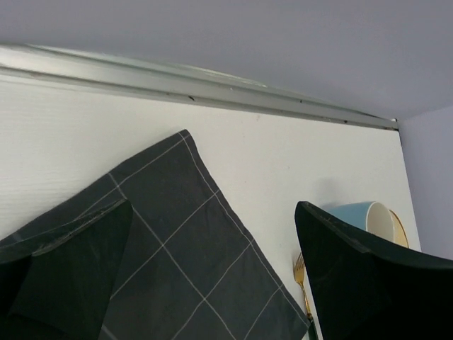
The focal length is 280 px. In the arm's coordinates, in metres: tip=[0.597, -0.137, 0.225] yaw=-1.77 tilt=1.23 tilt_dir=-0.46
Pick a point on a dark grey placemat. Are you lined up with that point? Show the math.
Dark grey placemat: pixel (197, 279)
Going straight down, the gripper lands at: (115, 227)
Offset right in the picture ≈ 0.104 m
Offset up in the picture ≈ -0.059 m
Picture right, in the arm's axes = (cos(yaw), sin(yaw)) = (cos(-1.77), sin(-1.77)) = (-0.198, -0.980)
Picture up, in the arm's axes = (-sin(yaw), cos(yaw)) = (0.980, -0.198)
Move = offset right × picture right + offset up × picture up = 0.104 × (-0.198, -0.980) + (-0.059) × (0.980, -0.198) = (-0.078, -0.090) m
Target = tip + move = (0.597, -0.137) + (-0.078, -0.090) = (0.519, -0.227) m
Distance to move = √((-0.078)² + (-0.090)²) = 0.119 m
Lined up (within 0.02 m)? 0.119 ≥ 0.02, so no
